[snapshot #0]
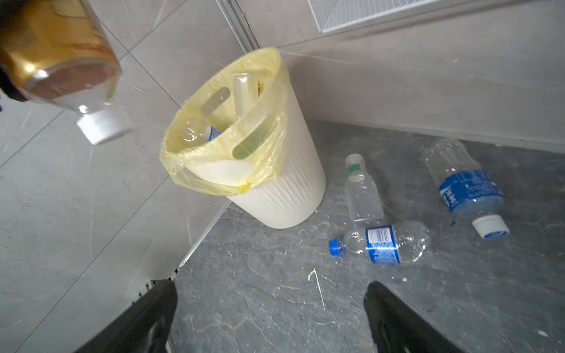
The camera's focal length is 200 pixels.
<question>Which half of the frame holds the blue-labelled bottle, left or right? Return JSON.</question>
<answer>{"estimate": "right"}</answer>
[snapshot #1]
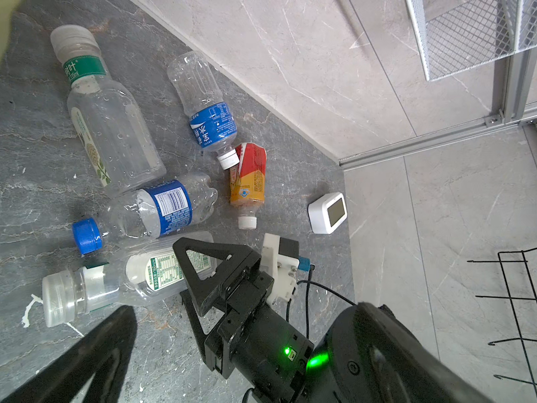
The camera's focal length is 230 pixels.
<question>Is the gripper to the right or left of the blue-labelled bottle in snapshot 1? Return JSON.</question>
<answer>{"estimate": "right"}</answer>
